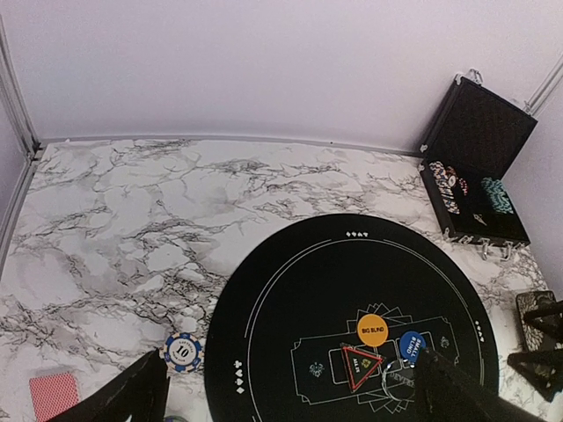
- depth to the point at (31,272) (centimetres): 30.6
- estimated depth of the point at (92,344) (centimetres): 28.7
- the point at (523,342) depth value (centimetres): 42.9
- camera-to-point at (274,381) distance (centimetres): 31.9
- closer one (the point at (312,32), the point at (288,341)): point at (288,341)
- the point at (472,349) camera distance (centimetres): 39.8
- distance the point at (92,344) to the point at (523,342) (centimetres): 73.5
